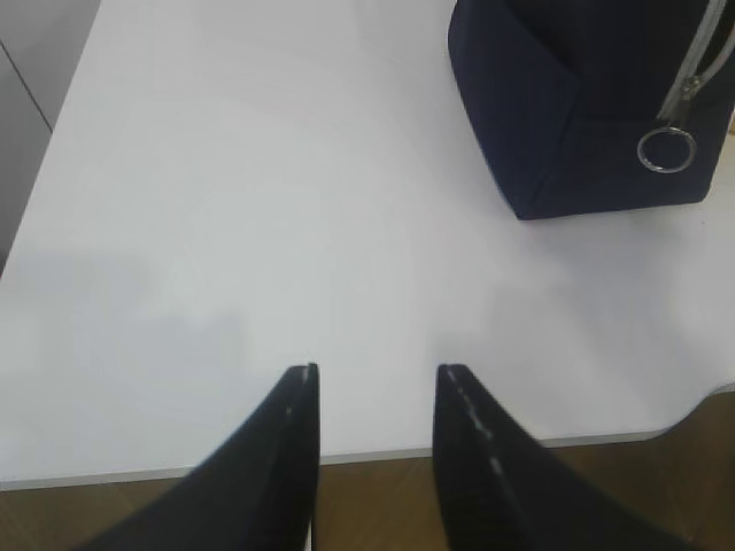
1. In which lateral direction, left or right, does the zipper sit relative to the gripper? Reply in plain English.
To grasp the zipper, the jaws have to slide right.
2. In which lateral direction, left or right, does the bag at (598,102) sit relative to the gripper? Reply in plain English.
To grasp the bag, the jaws have to slide right.
3. Give the depth of the bag relative to the camera. In cm, please. Reply in plain English.
From the lens, the bag is about 32.2 cm away.
4. Compute the distance along the gripper's forward axis from the finger tips to the zipper. In cm, please. Reply in plain English.
Depth-wise, along the approach, the zipper lies in front of the fingers by 22.6 cm.
